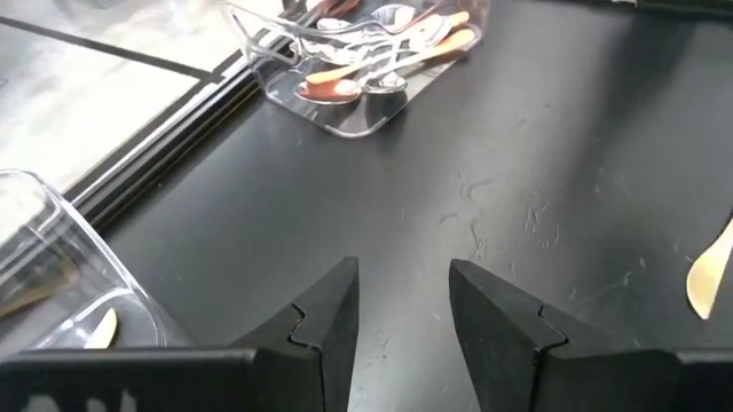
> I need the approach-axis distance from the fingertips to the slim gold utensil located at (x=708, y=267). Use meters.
Roughly 0.110 m ahead of the tips.
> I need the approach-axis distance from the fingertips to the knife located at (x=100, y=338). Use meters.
Roughly 0.097 m ahead of the tips.
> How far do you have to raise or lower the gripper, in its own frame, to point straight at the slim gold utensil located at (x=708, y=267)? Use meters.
Go 0.058 m down.
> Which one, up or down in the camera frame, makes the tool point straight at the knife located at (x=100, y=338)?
Direction: down.
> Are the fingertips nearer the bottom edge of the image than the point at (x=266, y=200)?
Yes.
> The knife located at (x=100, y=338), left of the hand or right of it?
Looks like left.
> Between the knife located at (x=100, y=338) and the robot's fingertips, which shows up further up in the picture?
In the picture, the robot's fingertips appear further up.
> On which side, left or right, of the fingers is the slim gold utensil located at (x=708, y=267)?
My answer: right.
